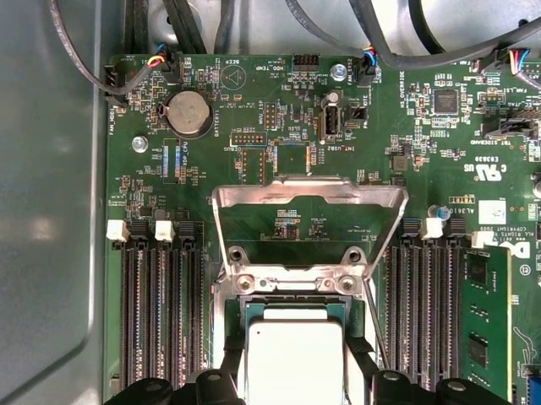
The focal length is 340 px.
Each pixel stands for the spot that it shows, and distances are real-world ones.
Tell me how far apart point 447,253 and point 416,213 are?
23 mm

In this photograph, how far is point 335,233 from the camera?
15.8cm

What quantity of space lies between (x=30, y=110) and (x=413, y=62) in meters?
0.155

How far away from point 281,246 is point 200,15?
0.130 meters

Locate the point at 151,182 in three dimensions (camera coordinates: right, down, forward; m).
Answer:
(-0.057, -0.012, 0.159)

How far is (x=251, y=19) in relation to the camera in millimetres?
176

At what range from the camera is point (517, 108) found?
0.160 m

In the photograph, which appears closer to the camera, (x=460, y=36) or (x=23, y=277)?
(x=23, y=277)

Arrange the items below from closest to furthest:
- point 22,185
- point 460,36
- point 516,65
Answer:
1. point 22,185
2. point 516,65
3. point 460,36

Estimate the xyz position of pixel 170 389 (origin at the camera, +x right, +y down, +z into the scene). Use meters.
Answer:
(-0.030, 0.055, 0.099)

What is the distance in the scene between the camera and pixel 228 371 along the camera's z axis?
0.354 ft

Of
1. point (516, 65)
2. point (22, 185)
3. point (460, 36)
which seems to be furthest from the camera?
point (460, 36)

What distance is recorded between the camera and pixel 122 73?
0.520ft

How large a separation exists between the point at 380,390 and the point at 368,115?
0.117 m

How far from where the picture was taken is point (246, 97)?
160 millimetres

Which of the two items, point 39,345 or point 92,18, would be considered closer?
point 39,345

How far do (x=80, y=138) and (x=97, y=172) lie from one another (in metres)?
0.018

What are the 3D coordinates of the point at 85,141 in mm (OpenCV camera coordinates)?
(-82, -29, 147)

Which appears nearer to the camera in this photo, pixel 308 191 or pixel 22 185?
pixel 22 185

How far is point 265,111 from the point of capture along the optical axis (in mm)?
160

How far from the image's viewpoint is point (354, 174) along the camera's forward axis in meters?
0.159

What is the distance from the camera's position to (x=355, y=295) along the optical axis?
6.13 inches

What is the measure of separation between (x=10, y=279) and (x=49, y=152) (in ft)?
0.154
